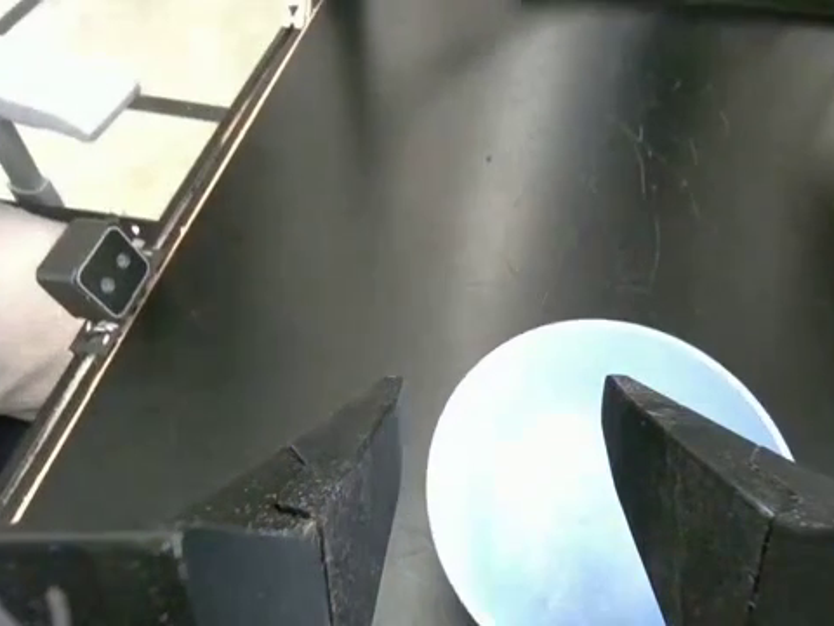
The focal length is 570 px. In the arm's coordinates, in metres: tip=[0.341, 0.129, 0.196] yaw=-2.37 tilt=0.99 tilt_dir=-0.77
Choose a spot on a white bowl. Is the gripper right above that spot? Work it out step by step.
White bowl: at (527, 520)
Where the gripper would land: (502, 589)
Offset right in the picture ≈ 0.014 m
Offset up in the picture ≈ 0.034 m
Picture right, in the arm's axes = (cos(yaw), sin(yaw)) = (cos(-2.37), sin(-2.37)) = (-0.717, -0.697)
Picture up, in the arm's axes = (-sin(yaw), cos(yaw)) = (0.697, -0.717)
Move = offset right · picture right + offset up · picture up = 0.014 · (-0.717, -0.697) + 0.034 · (0.697, -0.717) = (0.014, -0.034) m
New position = tip + move = (0.341, 0.129) + (0.014, -0.034) = (0.355, 0.095) m
Length of the move = √(0.014² + (-0.034)²) = 0.037 m
Lined up (within 0.02 m)? 0.037 ≥ 0.02, so no
